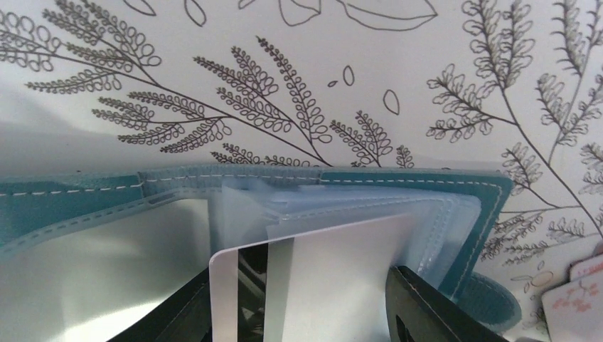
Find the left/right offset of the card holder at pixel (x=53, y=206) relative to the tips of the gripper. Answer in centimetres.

left: 6.0 cm

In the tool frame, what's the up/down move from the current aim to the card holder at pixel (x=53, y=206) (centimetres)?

up: 3.3 cm

